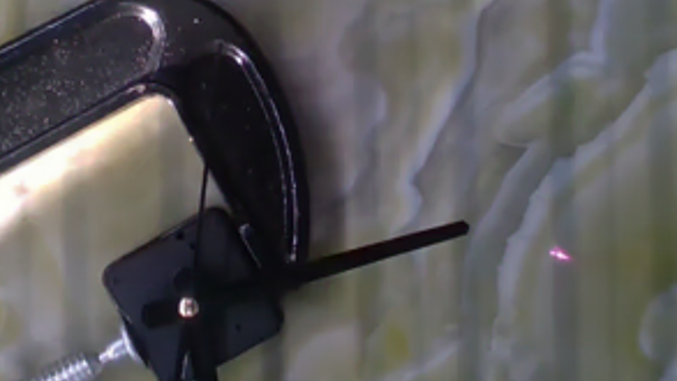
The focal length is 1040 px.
The real-world distance between the clamp-held clock near column 195, row 310 and point column 664, row 232 is approximately 19.2 cm.
The direct distance between point column 190, row 148 and point column 597, row 375 works out to 18.7 cm.
The camera sees the clamp-held clock near column 195, row 310 at a depth of 38.7 cm.
Seen from the camera, point column 597, row 375 lies at a depth of 43.6 cm.
Point column 114, row 333 is at a depth of 41.7 cm.
